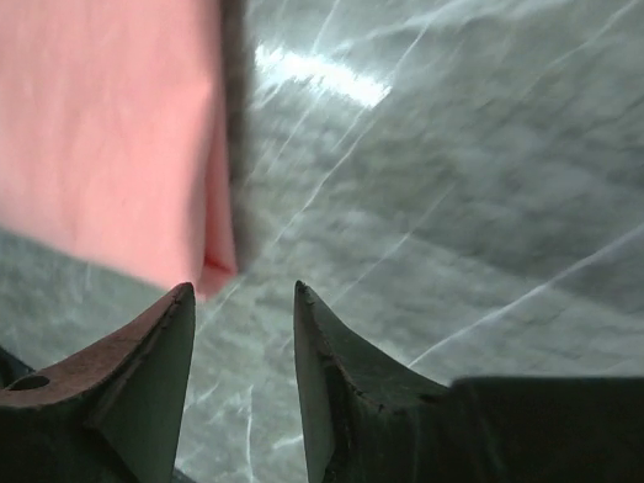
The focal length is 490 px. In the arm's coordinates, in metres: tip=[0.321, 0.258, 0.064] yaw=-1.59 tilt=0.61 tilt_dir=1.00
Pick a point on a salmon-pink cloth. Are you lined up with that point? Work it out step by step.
Salmon-pink cloth: pixel (51, 67)
Going straight down, the gripper lands at: (313, 221)
Error right in the picture ≈ -0.107 m
Error up in the picture ≈ 0.049 m
Picture right, in the arm's axes = (cos(yaw), sin(yaw)) = (cos(-1.59), sin(-1.59)) = (-0.019, -1.000)
Picture up, in the arm's axes = (-sin(yaw), cos(yaw)) = (1.000, -0.019)
Move = error right · picture right + error up · picture up = -0.107 · (-0.019, -1.000) + 0.049 · (1.000, -0.019) = (0.051, 0.106) m
Target = tip + move = (0.321, 0.258) + (0.051, 0.106) = (0.372, 0.364) m
Distance to move = √(0.051² + 0.106²) = 0.118 m
Lined up (within 0.02 m)? 0.118 ≥ 0.02, so no
